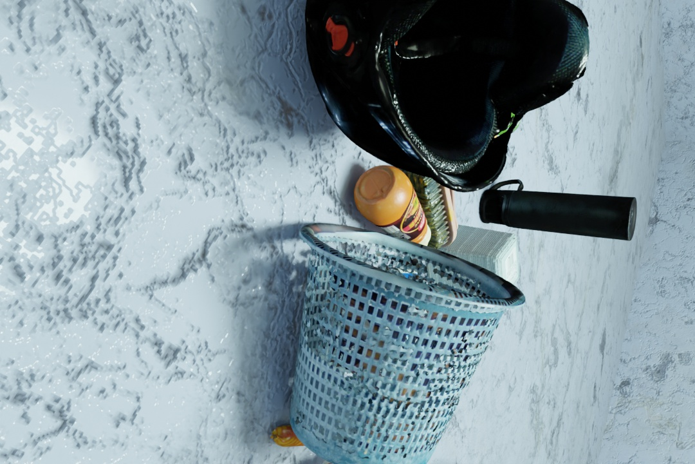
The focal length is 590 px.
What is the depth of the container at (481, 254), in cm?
85.8
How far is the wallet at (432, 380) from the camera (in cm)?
88.5
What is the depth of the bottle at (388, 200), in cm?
70.1
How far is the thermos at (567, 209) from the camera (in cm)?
96.3
